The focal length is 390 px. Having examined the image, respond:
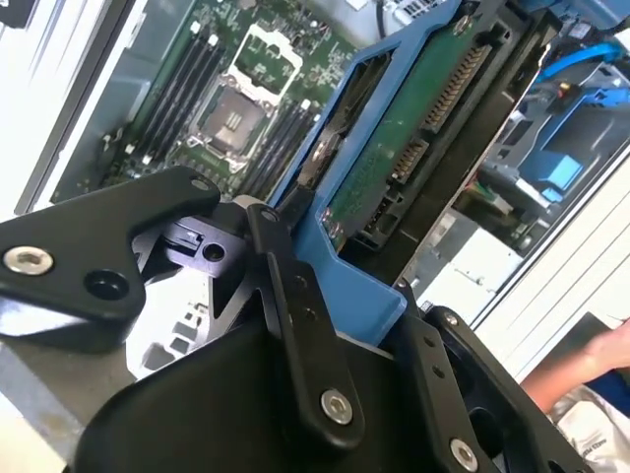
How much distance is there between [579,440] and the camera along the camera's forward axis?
0.800 meters

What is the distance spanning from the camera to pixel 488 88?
11.2 cm

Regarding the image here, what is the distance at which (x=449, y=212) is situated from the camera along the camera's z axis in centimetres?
42.2

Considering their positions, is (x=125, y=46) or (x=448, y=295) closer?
(x=125, y=46)

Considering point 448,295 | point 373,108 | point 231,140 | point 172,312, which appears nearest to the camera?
point 373,108

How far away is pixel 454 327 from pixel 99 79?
0.322 meters

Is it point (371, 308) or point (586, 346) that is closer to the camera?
point (371, 308)

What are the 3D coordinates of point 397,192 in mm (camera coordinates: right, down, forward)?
(25, -13, 119)

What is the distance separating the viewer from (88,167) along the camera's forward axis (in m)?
0.378

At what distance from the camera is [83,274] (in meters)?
0.067

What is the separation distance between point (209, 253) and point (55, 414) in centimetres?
5.7

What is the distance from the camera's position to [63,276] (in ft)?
0.213

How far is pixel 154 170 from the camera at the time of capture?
459 millimetres

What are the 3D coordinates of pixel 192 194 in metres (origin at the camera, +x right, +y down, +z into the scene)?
(-0.032, -0.011, 0.104)

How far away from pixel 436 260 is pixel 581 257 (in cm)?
36.8

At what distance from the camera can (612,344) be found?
2.700 ft

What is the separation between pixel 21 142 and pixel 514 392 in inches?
14.74

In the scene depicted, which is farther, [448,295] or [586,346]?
[586,346]

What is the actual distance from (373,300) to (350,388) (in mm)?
44

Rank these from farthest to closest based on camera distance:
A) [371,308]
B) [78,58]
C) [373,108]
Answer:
1. [78,58]
2. [373,108]
3. [371,308]

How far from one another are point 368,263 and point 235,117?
37.4cm

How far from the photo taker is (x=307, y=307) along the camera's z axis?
85 mm

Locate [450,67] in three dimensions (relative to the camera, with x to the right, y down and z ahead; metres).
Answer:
(0.040, -0.049, 0.114)
